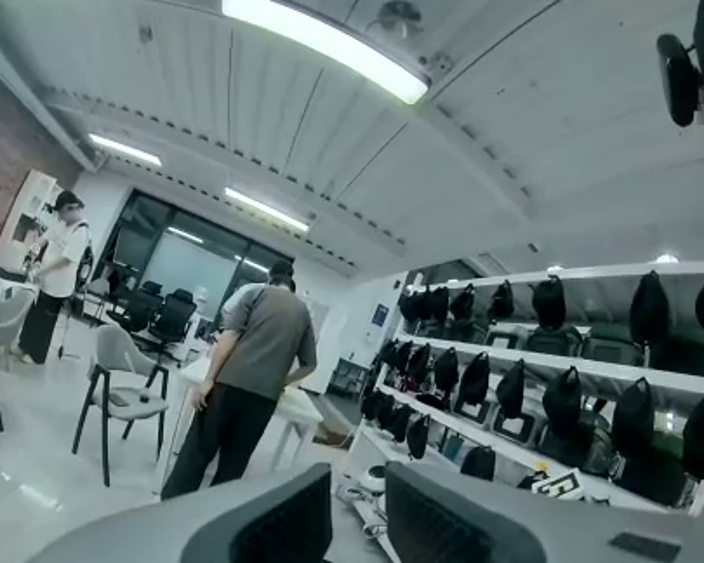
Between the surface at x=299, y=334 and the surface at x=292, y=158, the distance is 2.31 m.
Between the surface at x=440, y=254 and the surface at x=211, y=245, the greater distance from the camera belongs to the surface at x=211, y=245.
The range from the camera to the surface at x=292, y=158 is 2.86 m.
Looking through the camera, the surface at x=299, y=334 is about 1.27 m away.
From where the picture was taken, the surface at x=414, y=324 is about 2.08 m away.
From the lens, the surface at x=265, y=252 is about 4.68 m away.
